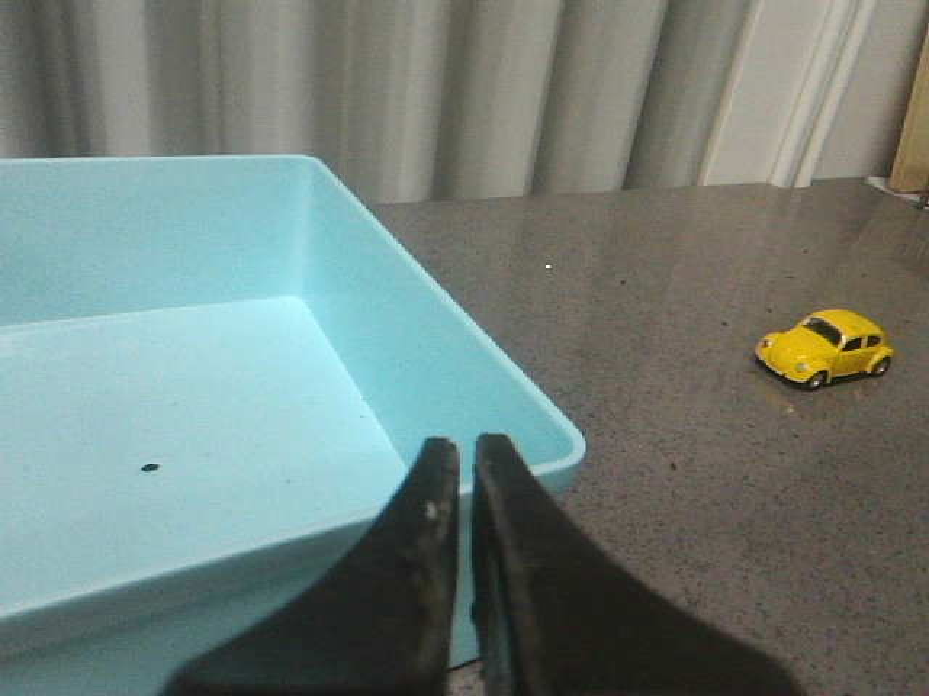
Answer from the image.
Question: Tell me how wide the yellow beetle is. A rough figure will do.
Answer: 5 centimetres

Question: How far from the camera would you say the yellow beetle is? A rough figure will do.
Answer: 50 centimetres

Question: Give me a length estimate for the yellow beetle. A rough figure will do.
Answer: 9 centimetres

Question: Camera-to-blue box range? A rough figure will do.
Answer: 42 centimetres

